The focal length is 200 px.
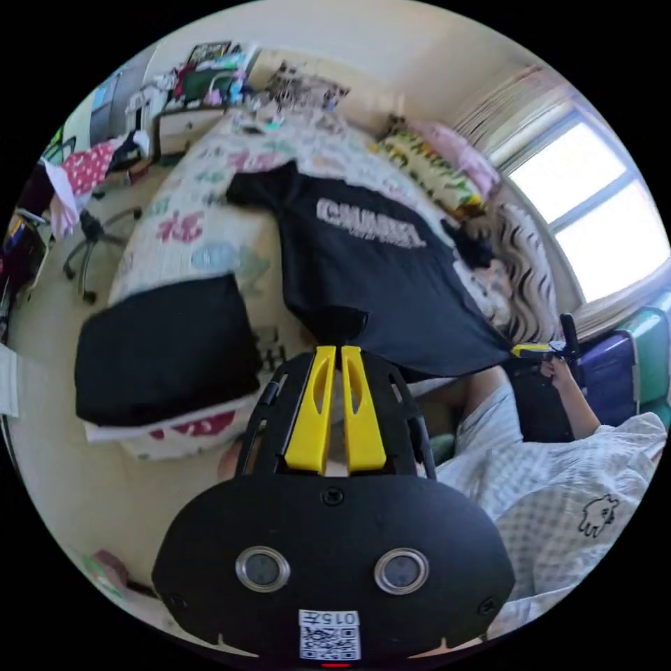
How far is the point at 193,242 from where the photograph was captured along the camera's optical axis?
0.325 metres

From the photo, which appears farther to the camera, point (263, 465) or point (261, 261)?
point (261, 261)

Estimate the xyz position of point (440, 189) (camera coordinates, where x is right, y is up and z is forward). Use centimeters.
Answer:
(71.8, 107.6, 102.2)

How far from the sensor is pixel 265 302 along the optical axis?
36.9 centimetres

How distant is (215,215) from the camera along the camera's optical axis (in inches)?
14.57

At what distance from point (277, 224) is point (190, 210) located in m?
0.239

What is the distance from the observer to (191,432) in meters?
0.233

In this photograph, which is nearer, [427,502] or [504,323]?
[427,502]

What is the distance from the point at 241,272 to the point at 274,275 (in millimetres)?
70

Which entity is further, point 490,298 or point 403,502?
point 490,298

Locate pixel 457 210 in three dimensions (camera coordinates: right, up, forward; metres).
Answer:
(0.876, 0.973, 1.098)

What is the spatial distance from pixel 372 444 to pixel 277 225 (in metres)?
0.525

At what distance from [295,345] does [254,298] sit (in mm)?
125

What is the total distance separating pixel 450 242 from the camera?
2.838 feet

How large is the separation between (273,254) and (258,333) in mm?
197

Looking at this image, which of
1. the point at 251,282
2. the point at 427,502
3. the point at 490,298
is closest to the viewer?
the point at 427,502

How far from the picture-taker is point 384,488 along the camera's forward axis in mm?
47

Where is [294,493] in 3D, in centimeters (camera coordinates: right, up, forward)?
(-1.3, -4.4, 4.6)

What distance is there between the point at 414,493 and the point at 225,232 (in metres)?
0.527

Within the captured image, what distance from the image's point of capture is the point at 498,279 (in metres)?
0.836

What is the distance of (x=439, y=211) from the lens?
104.1 cm

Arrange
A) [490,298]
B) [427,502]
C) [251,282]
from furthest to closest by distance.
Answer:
[490,298] > [251,282] > [427,502]

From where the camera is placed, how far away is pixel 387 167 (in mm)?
980
